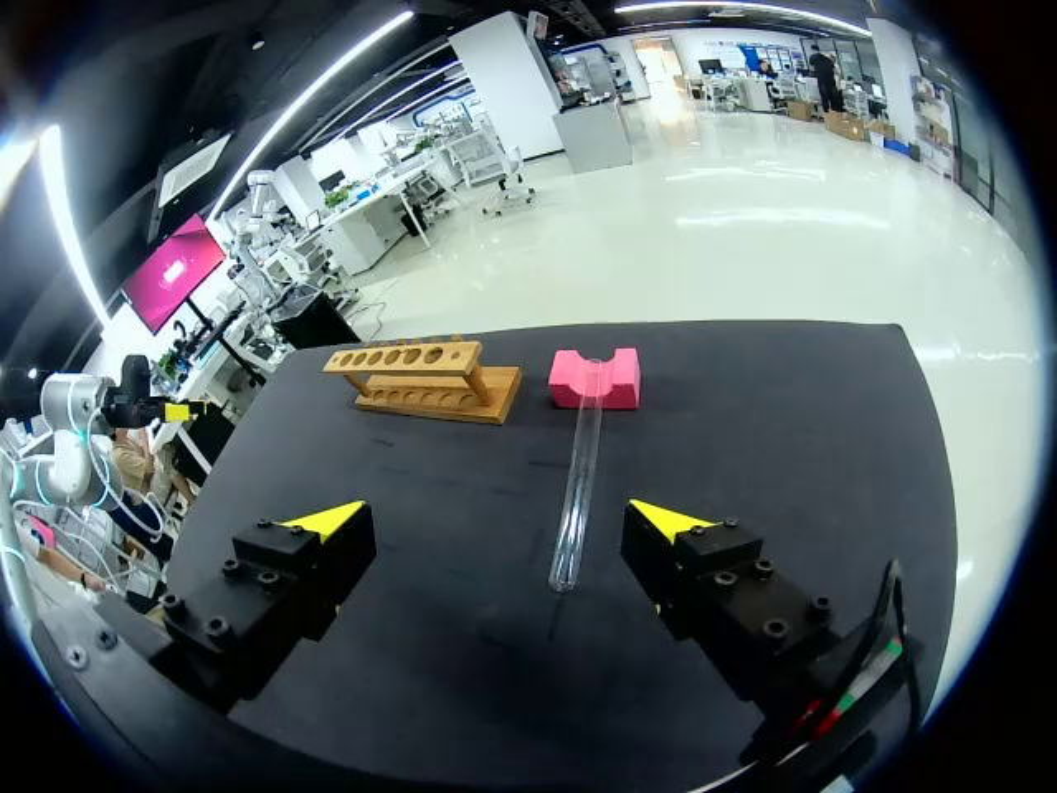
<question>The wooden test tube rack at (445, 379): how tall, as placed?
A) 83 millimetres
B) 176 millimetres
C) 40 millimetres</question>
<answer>A)</answer>
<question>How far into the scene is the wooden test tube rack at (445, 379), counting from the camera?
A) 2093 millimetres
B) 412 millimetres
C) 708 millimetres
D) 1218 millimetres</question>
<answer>B)</answer>
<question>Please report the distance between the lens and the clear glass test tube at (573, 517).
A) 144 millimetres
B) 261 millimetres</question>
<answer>B)</answer>
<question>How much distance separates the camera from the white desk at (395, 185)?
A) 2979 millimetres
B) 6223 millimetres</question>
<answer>A)</answer>
